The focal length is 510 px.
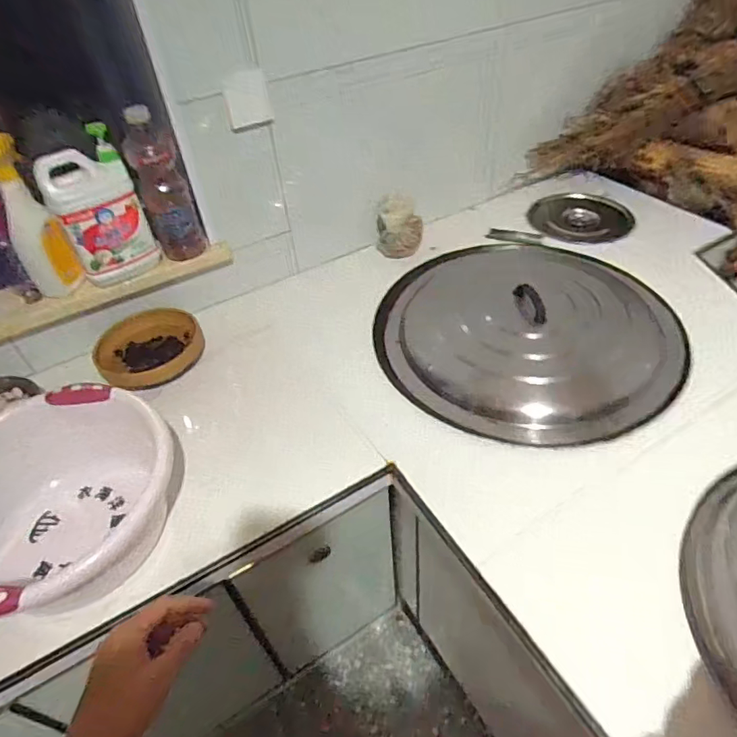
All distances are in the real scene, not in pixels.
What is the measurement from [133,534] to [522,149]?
130.2 cm

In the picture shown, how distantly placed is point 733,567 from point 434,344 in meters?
0.57

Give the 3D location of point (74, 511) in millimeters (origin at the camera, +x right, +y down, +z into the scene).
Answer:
(-471, 230, 812)

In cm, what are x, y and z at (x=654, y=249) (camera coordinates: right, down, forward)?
(68.9, -28.6, 121.7)

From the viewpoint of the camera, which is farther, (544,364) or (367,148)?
(367,148)

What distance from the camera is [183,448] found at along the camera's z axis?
880 millimetres

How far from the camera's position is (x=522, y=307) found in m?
0.99

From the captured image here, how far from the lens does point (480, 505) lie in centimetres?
77.4

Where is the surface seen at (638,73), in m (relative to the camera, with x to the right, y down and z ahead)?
(0.718, -0.783, 1.346)

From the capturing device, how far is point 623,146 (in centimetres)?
136.8

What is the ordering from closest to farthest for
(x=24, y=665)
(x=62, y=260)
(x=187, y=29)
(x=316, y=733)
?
(x=24, y=665) → (x=187, y=29) → (x=62, y=260) → (x=316, y=733)

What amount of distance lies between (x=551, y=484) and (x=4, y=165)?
1.02 m

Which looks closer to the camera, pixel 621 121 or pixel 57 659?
pixel 57 659

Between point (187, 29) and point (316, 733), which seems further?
point (316, 733)

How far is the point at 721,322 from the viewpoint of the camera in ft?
3.29

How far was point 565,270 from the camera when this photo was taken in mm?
1020

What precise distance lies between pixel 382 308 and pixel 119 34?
678 mm

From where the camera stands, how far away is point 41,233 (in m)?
0.90

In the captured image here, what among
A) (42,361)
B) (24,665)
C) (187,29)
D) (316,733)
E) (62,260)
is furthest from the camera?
(316,733)

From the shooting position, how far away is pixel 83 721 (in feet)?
1.19

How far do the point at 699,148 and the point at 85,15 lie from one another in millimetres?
1427

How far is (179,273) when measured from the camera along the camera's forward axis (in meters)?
1.06

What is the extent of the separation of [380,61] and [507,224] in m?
0.50
